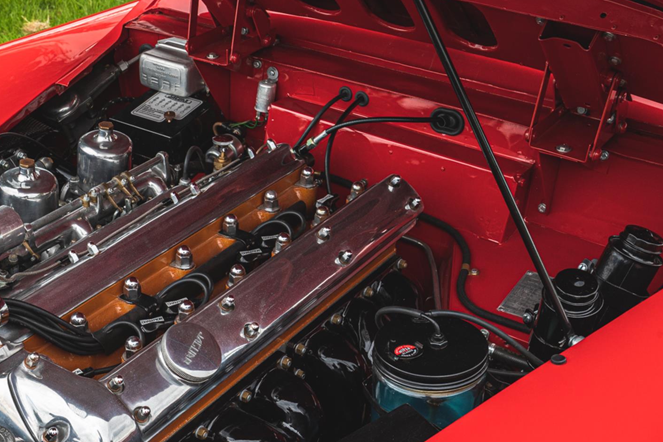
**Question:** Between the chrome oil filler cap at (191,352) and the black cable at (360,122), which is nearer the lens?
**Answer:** chrome oil filler cap

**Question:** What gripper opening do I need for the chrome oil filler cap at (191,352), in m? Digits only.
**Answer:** 0.076

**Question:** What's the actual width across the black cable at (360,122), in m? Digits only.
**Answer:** 0.008

